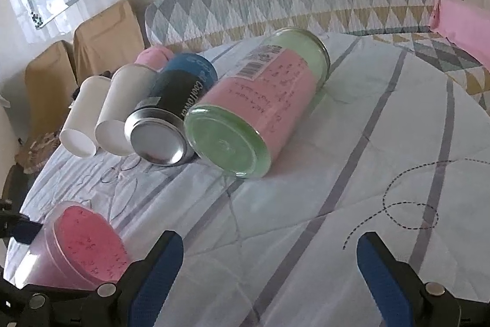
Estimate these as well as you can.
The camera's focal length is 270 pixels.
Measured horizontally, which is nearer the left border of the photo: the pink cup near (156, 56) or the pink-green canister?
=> The pink cup.
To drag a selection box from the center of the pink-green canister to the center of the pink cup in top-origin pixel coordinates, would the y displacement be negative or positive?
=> Negative.
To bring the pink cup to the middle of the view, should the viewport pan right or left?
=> Left.
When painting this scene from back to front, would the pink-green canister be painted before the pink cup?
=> No.
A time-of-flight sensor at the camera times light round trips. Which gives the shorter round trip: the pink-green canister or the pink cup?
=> The pink-green canister.
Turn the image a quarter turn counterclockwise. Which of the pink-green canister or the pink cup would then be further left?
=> The pink cup.
